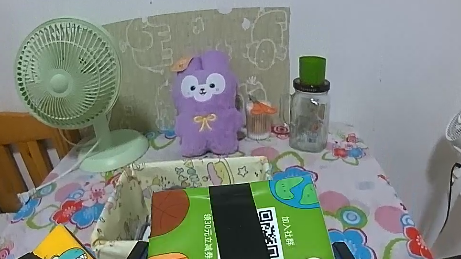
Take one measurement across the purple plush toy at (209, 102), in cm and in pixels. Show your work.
Physical size ~ 12.2 cm
Edges: (175, 105), (234, 101)
Apparent size = sqrt((234 - 175)**2 + (105 - 101)**2) = 59 px
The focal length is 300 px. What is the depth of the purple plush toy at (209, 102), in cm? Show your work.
Depth = focal length * physical size / apparent size = 300 * 12.2 / 59 = 62.0 cm
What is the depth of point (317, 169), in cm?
53.4
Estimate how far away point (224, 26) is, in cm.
58.9
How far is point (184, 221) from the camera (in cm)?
11.3
